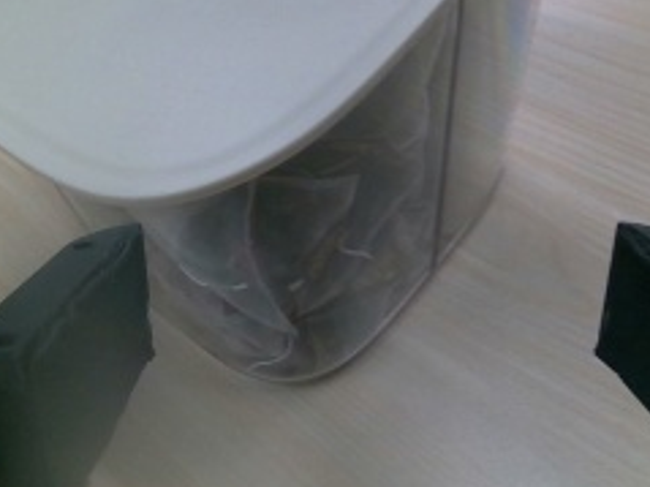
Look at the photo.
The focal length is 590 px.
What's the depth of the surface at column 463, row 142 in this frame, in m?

approximately 0.18 metres

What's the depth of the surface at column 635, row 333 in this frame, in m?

approximately 0.09 metres

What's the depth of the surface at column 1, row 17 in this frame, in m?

approximately 0.14 metres

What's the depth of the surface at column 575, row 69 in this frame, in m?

approximately 0.28 metres

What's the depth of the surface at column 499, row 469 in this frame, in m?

approximately 0.18 metres

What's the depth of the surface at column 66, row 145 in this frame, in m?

approximately 0.12 metres

